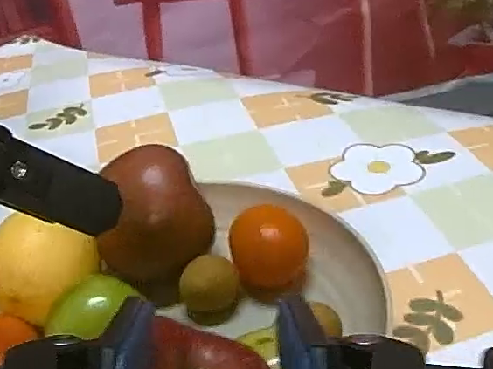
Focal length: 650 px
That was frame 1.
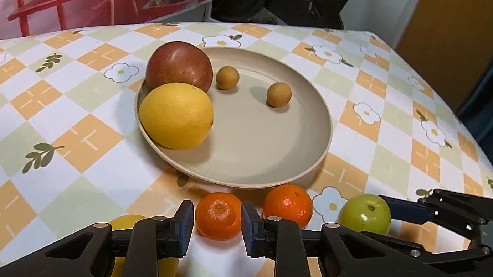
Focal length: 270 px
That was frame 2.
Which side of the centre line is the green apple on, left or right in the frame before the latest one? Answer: left
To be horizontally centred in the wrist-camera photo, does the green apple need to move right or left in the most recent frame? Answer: left
